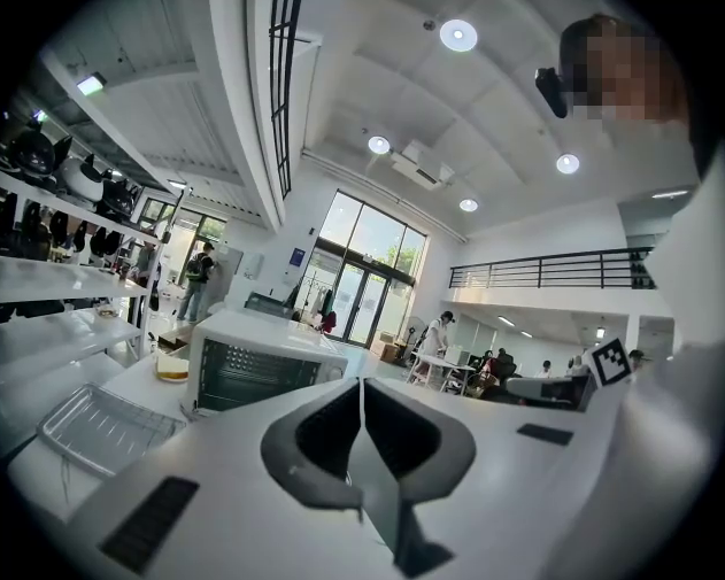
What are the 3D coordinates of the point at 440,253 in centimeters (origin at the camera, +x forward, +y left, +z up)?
(557.4, -264.6, 125.3)

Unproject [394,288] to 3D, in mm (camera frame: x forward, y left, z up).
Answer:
(5304, -990, 35)

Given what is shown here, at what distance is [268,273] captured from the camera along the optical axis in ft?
12.909

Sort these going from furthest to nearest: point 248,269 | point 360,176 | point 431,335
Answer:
point 360,176
point 248,269
point 431,335

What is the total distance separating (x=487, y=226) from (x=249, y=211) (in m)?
6.921

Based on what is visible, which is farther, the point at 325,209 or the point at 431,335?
the point at 325,209

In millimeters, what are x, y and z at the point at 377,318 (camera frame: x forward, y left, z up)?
(5103, -444, -856)

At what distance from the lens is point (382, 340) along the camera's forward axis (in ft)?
15.141

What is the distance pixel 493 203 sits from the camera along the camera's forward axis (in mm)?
4123

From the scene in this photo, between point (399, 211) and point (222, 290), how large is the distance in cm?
541.4

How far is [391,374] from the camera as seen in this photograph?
3.387m

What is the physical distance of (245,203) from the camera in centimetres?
330.1

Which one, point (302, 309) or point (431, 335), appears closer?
point (431, 335)

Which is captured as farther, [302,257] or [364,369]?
[302,257]

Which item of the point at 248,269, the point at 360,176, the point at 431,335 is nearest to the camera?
the point at 431,335

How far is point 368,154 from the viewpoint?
4197 mm

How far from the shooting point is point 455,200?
4685mm

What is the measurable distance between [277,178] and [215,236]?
2675mm

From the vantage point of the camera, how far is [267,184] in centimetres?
237.3

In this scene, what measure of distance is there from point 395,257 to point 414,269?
75.8cm

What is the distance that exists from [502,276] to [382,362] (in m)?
3.972

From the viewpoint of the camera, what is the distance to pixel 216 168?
2071 mm

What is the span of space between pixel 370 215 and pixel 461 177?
281.2 centimetres
